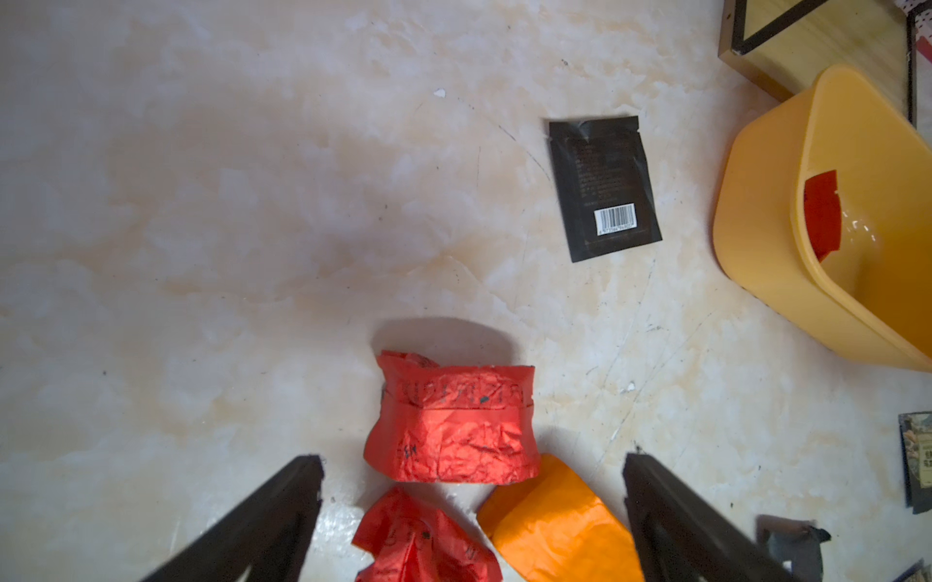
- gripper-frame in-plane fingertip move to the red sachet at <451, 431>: left 0.9cm, down 4.2cm
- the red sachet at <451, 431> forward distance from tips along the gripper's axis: 5.0cm
